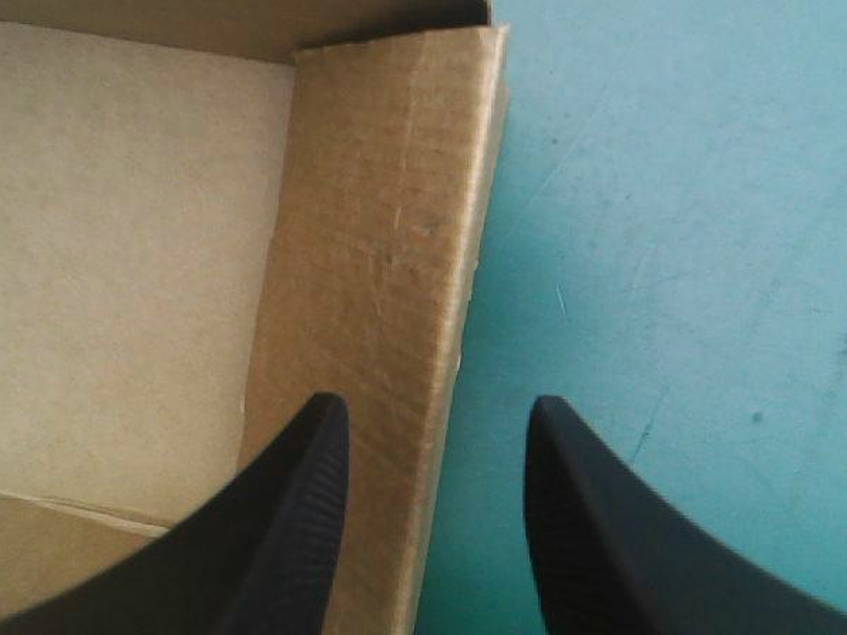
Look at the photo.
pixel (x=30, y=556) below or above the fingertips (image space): below
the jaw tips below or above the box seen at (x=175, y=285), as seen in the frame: below
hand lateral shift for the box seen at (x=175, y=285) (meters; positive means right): -0.09
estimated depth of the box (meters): 0.25
